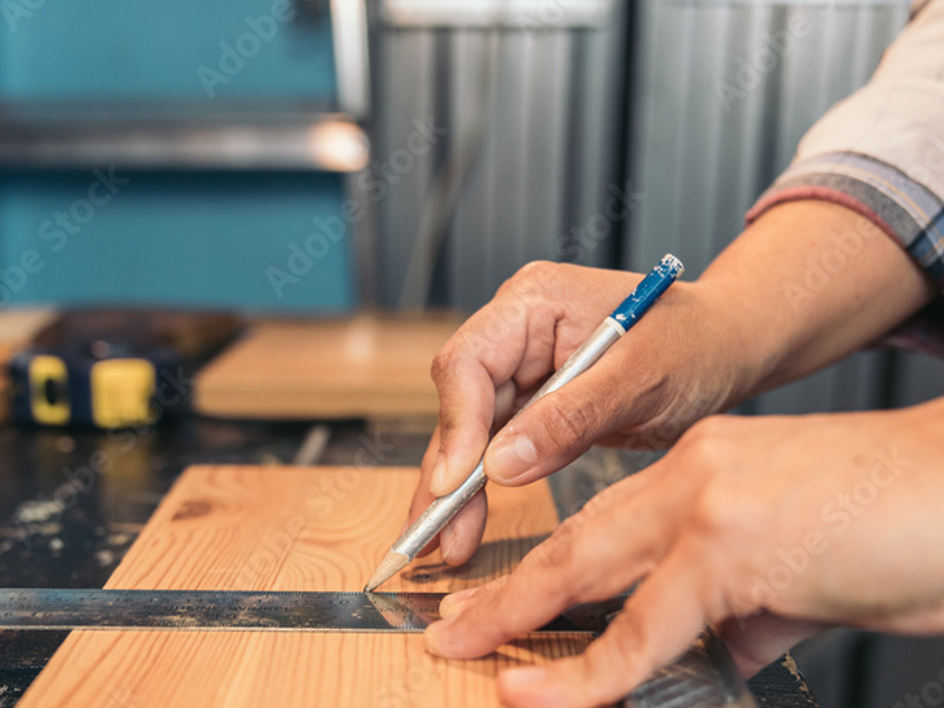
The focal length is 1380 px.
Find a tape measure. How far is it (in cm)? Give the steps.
Pixel: (115, 366)
Edge pixels: (13, 391), (240, 332)
Span in the image = √((240 − 13)² + (391 − 332)²) = 235 px
Physical span ≈ 9.0 cm
Depth = focal length × physical span ÷ span in the image = 1380 × 9.0 ÷ 235 = 52.9 cm
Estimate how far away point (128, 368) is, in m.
0.521
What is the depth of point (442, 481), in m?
0.353
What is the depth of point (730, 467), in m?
0.262
